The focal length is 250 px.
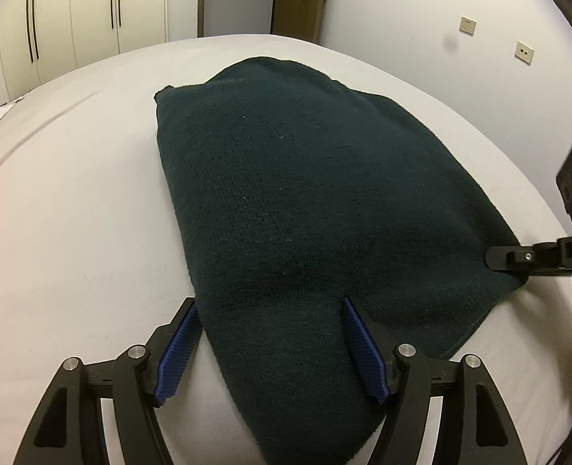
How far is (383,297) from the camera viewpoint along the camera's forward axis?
0.358 feet

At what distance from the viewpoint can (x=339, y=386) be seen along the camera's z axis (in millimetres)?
80

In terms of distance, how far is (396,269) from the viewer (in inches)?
4.54

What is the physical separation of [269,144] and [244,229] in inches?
2.05

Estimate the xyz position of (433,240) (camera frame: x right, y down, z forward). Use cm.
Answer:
(8.5, 0.4, 12.4)

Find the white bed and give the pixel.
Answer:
(56, 228)

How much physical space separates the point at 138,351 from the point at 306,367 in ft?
0.203

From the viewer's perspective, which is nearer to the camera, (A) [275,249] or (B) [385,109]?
(A) [275,249]

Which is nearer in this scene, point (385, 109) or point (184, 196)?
point (184, 196)

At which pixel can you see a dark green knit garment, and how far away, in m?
[309,203], 0.114 m

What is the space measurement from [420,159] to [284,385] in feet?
0.543

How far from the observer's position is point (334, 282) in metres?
0.107

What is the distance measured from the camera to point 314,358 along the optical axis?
0.287 ft

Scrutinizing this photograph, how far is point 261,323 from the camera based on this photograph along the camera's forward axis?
0.094 meters

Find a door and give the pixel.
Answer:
[297, 8]

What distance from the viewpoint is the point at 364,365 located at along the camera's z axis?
2.99 inches

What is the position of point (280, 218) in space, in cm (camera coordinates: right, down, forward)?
(-0.2, -0.6, 10.6)

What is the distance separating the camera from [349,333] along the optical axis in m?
0.092

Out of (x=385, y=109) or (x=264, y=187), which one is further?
(x=385, y=109)

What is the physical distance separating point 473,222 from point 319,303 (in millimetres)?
132
